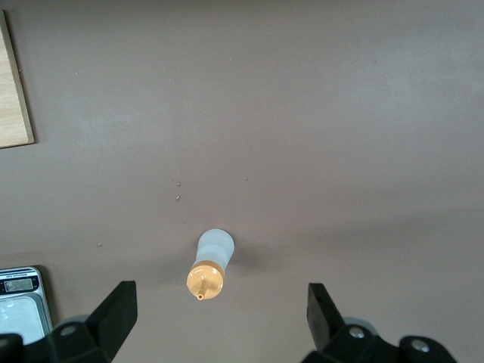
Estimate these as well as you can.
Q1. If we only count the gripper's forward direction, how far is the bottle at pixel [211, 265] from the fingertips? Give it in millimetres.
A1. 244 millimetres

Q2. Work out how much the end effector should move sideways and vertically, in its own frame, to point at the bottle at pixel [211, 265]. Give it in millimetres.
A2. 33 millimetres left, 87 millimetres down

